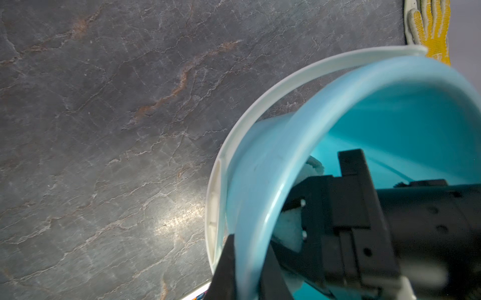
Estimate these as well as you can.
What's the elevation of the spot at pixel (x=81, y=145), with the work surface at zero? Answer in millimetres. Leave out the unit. 0
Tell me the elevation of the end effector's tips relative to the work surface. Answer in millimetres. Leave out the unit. 156
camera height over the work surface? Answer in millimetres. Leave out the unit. 241
